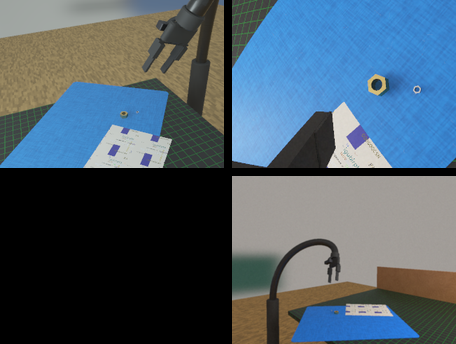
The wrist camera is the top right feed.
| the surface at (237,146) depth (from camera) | 19.2 inches |
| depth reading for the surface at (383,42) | 13.5 inches |
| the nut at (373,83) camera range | 13.2 inches |
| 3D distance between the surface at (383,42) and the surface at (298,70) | 6.3 inches |
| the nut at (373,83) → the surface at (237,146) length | 13.5 inches |
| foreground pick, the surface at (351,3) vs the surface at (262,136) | the surface at (351,3) |
